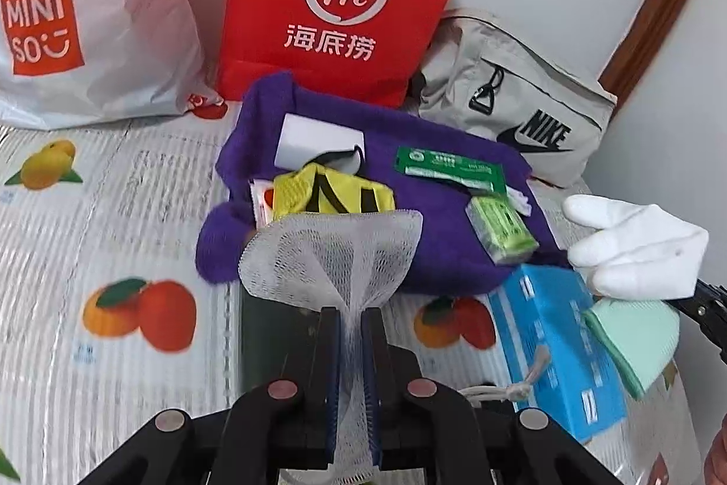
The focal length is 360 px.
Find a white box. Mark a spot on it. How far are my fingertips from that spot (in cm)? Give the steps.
Where the fingertips would meet: at (347, 320), depth: about 13.1 cm
White box: at (319, 141), depth: about 32.3 cm
Ahead = object depth - fingertip depth = 32.3 - 13.1 = 19.2 cm
Right of the fingertips: about -2.6 cm
Down from the fingertips: about -11.2 cm
Total distance = sqrt(ahead^2 + right^2 + down^2) = sqrt(19.2^2 + (-2.6)^2 + (-11.2)^2) = 22.4 cm
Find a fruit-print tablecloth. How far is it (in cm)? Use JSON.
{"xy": [60, 230], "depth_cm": 21.9}
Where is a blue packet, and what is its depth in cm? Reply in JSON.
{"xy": [554, 345], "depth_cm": 23.2}
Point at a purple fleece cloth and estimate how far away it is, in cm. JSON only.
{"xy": [452, 234], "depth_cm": 34.6}
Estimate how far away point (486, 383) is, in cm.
25.8
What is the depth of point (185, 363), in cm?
20.1
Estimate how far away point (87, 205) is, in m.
0.240
